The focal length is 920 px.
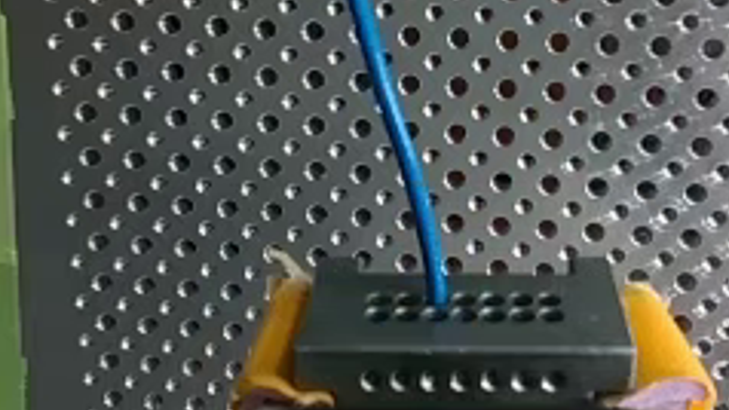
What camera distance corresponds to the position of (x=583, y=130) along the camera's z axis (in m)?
0.37

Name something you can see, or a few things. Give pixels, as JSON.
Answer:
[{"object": "connector", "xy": [467, 347]}]

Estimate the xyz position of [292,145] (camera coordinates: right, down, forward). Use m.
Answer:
(-0.031, -0.026, 0.398)

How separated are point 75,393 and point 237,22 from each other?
7.95 inches

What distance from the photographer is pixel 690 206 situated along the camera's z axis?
37.3 cm

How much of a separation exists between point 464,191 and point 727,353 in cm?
13.5

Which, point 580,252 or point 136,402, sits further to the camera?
point 136,402

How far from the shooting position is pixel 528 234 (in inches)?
15.37

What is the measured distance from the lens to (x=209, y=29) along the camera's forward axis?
38.8cm

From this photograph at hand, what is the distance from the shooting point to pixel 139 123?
1.341 ft

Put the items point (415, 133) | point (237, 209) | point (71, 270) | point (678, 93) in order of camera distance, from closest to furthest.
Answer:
point (678, 93), point (415, 133), point (237, 209), point (71, 270)

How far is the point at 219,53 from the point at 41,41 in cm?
7.7

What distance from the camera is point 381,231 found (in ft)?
1.32

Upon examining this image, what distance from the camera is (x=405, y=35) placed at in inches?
14.85

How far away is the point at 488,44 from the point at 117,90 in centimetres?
16.0

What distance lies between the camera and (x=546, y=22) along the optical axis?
36.0 centimetres

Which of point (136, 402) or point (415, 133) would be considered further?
point (136, 402)

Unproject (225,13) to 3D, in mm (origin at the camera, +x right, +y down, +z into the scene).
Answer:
(-57, -79, 385)
